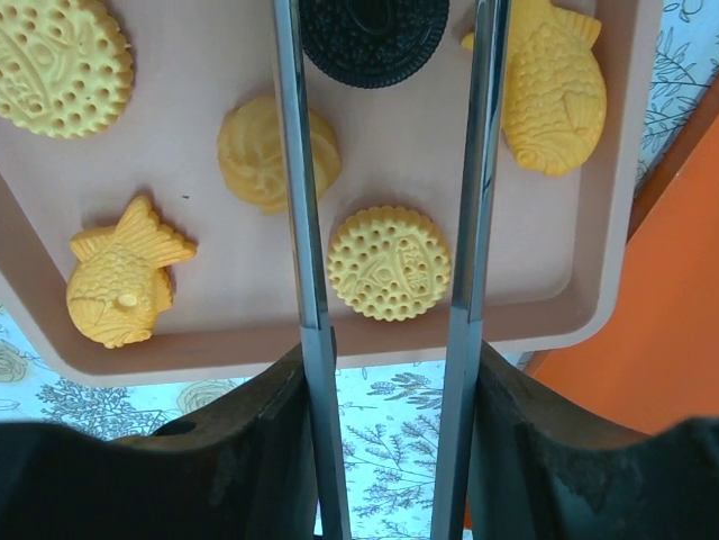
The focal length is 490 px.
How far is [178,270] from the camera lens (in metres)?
0.199

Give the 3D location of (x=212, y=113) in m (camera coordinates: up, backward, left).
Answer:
(0.053, -0.167, 0.049)

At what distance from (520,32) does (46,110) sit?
146 mm

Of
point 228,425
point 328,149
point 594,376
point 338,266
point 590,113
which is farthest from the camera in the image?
point 594,376

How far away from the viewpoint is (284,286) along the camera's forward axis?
0.666 feet

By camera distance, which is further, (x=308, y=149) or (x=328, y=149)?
(x=328, y=149)

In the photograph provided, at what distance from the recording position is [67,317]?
0.654 feet

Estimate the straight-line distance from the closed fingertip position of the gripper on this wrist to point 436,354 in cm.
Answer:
5.3

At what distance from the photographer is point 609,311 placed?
182 mm

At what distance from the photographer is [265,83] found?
162 millimetres

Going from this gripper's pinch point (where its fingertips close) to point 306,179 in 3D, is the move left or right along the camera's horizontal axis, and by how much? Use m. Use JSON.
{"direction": "left", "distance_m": 0.021}

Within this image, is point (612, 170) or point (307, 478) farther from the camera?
point (612, 170)

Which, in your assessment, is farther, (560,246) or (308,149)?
(560,246)

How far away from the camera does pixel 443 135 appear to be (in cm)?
16.9

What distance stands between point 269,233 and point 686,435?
0.171 m

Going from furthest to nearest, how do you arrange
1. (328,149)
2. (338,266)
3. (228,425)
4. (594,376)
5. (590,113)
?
1. (594,376)
2. (338,266)
3. (328,149)
4. (590,113)
5. (228,425)

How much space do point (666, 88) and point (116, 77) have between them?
19.1 cm

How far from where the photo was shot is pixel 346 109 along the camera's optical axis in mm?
165

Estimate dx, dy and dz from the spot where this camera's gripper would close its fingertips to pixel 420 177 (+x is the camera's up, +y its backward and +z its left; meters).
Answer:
(0.054, -0.028, -0.012)

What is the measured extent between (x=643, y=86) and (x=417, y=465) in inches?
9.21

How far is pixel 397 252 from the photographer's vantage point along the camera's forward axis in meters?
0.178

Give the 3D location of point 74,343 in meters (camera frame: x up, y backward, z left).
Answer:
(-0.029, -0.200, 0.113)

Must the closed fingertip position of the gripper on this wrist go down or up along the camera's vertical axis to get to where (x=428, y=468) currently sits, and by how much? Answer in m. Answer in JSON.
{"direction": "down", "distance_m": 0.101}

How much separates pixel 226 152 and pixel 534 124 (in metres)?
0.100

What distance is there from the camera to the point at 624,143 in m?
0.149

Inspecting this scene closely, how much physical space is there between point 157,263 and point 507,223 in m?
0.134

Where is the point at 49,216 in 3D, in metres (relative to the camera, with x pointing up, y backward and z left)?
(0.020, -0.187, 0.114)
